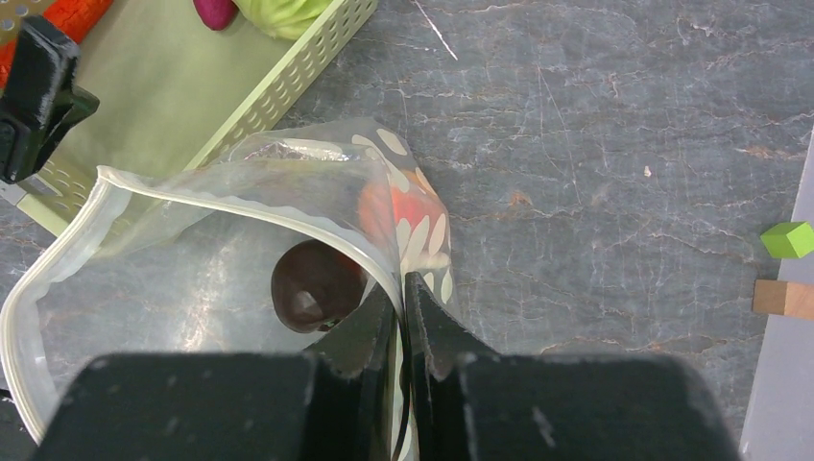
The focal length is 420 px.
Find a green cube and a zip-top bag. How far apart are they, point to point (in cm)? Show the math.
Green cube: pixel (792, 238), depth ≈ 35.8 cm
Zip-top bag: pixel (192, 279), depth ≈ 33.5 cm
Difference across the image ≈ 51.1 cm
Depth difference = 35.8 - 33.5 = 2.3 cm
Straight-line distance = sqrt(difference across the image^2 + depth difference^2) = sqrt(51.1^2 + 2.3^2) = 51.2 cm
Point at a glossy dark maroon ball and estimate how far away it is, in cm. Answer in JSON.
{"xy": [317, 286], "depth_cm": 26.6}
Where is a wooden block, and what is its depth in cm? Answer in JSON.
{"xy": [782, 298], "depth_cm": 35.3}
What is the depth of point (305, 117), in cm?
34.9
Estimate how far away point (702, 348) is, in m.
0.372
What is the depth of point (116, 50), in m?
0.335
